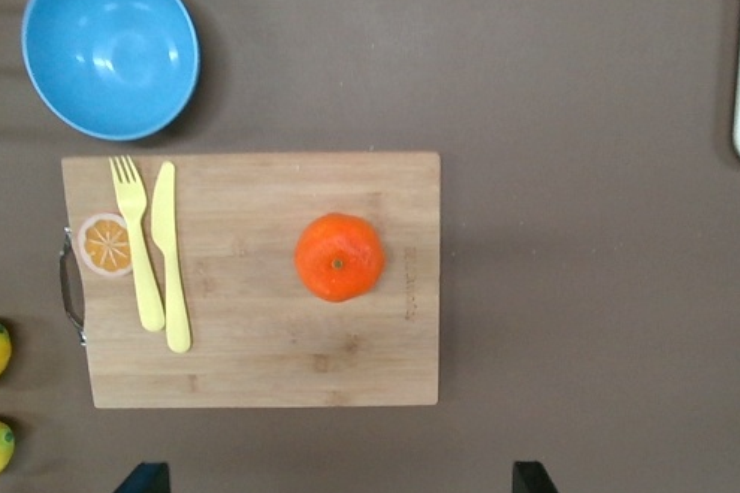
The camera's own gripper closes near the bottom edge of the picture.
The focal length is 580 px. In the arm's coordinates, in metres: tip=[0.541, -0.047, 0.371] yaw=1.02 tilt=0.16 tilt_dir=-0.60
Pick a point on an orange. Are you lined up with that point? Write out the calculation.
Orange: at (341, 259)
Spot straight below the gripper: (369, 237)
Gap right in the picture ≈ -0.022 m
Gap up in the picture ≈ -0.014 m
Picture right, in the arm's axes = (cos(yaw), sin(yaw)) = (cos(1.02), sin(1.02)) = (0.523, 0.852)
Picture up, in the arm's axes = (-sin(yaw), cos(yaw)) = (-0.852, 0.523)
Move = gap right · picture right + gap up · picture up = -0.022 · (0.523, 0.852) + (-0.014) · (-0.852, 0.523) = (0.000, -0.026) m
Target = tip + move = (0.541, -0.047) + (0.000, -0.026) = (0.541, -0.073) m
Distance to move = √(0.000² + (-0.026)²) = 0.026 m
Lined up (within 0.02 m)? 0.026 ≥ 0.02, so no
